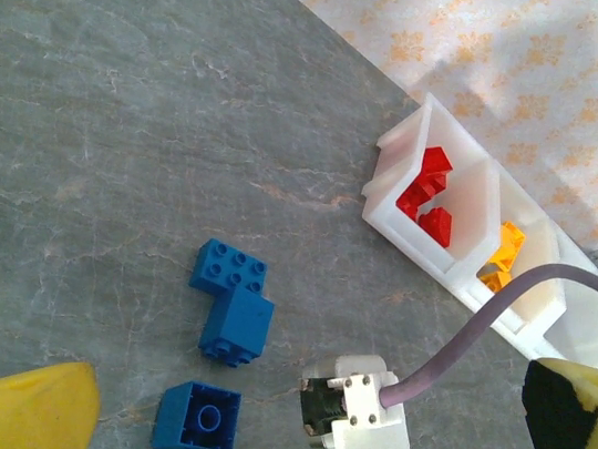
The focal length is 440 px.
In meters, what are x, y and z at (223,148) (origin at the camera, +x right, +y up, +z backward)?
(-0.065, 0.066, -0.374)

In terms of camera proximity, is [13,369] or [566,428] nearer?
[566,428]

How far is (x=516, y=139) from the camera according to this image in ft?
2.34

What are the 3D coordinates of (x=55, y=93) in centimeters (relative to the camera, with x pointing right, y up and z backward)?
(-16.9, 9.1, -30.1)

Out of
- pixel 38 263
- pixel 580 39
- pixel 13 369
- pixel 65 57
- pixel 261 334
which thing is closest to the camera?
pixel 13 369

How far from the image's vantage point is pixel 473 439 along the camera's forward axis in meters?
0.42

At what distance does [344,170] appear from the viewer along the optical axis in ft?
1.53

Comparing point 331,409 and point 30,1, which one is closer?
point 331,409

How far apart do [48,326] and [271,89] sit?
30.7 centimetres

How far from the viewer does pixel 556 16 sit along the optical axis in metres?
0.55

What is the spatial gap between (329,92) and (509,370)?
1.277 feet

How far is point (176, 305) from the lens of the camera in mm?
292

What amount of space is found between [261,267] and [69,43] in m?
0.22

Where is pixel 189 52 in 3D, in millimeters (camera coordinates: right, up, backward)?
(-100, 157, -397)

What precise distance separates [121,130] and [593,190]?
2.630 feet

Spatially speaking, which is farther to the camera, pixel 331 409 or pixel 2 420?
pixel 331 409

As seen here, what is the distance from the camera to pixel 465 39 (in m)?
0.60

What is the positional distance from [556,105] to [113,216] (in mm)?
656

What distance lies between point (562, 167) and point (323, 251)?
0.57 meters

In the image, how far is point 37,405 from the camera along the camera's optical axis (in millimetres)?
78

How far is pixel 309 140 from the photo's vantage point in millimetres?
452

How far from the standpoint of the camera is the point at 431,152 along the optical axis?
0.48 meters

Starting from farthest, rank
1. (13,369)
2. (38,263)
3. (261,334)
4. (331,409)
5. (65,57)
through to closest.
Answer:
1. (65,57)
2. (261,334)
3. (38,263)
4. (13,369)
5. (331,409)
